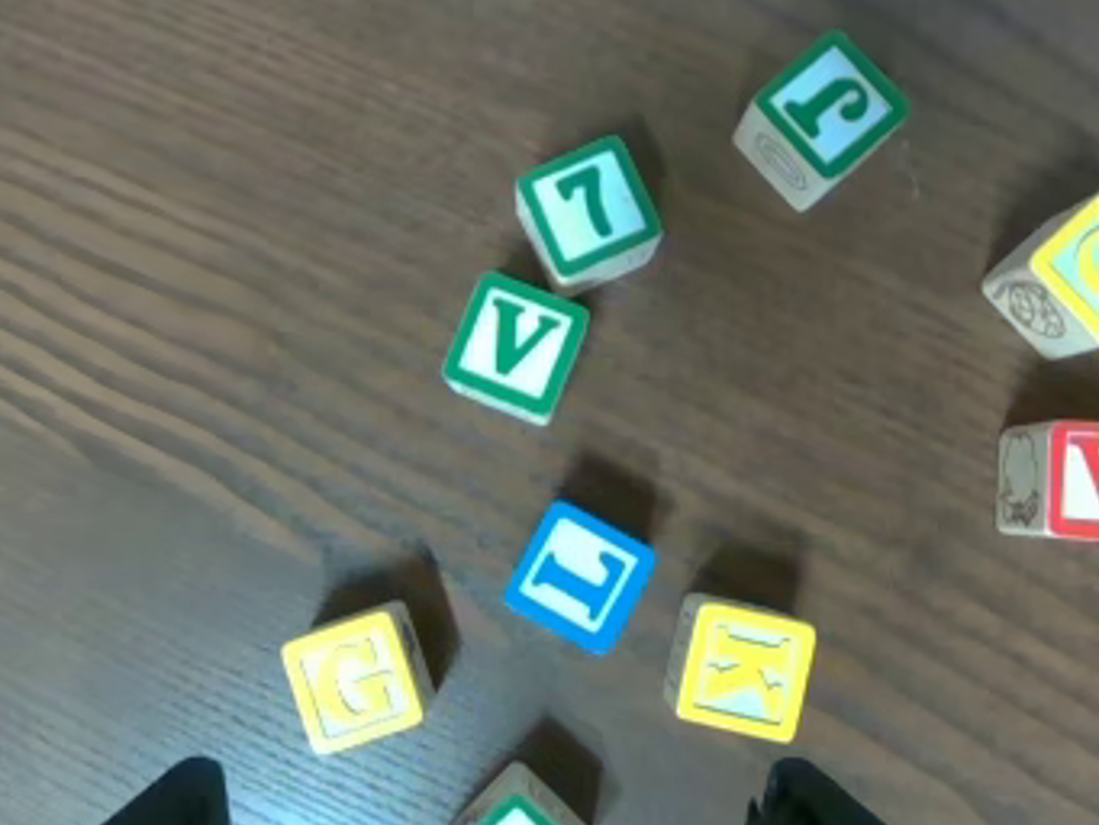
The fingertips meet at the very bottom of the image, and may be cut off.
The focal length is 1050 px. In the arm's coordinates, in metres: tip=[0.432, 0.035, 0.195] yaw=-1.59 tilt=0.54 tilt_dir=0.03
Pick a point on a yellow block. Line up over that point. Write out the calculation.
Yellow block: pixel (356, 662)
Spot straight below the gripper: (498, 626)
Offset right in the picture ≈ -0.036 m
Offset up in the picture ≈ -0.008 m
Picture right, in the arm's axes = (cos(yaw), sin(yaw)) = (cos(-1.59), sin(-1.59)) = (-0.019, -1.000)
Picture up, in the arm's axes = (-sin(yaw), cos(yaw)) = (1.000, -0.019)
Move = offset right · picture right + offset up · picture up = -0.036 · (-0.019, -1.000) + (-0.008) · (1.000, -0.019) = (-0.007, 0.036) m
Goal = tip + move = (0.432, 0.035) + (-0.007, 0.036) = (0.425, 0.071) m
Length of the move = √((-0.007)² + 0.036²) = 0.037 m
Already lined up (within 0.02 m)? 0.037 ≥ 0.02, so no
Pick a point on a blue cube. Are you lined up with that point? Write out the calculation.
Blue cube: pixel (584, 572)
Spot straight below the gripper: (498, 626)
Offset right in the picture ≈ 0.022 m
Offset up in the picture ≈ 0.016 m
Picture right, in the arm's axes = (cos(yaw), sin(yaw)) = (cos(-1.59), sin(-1.59)) = (-0.019, -1.000)
Picture up, in the arm's axes = (-sin(yaw), cos(yaw)) = (1.000, -0.019)
Move = offset right · picture right + offset up · picture up = 0.022 · (-0.019, -1.000) + 0.016 · (1.000, -0.019) = (0.016, -0.022) m
Goal = tip + move = (0.432, 0.035) + (0.016, -0.022) = (0.448, 0.013) m
Length of the move = √(0.016² + (-0.022)²) = 0.027 m
Lined up (within 0.02 m)? 0.027 ≥ 0.02, so no
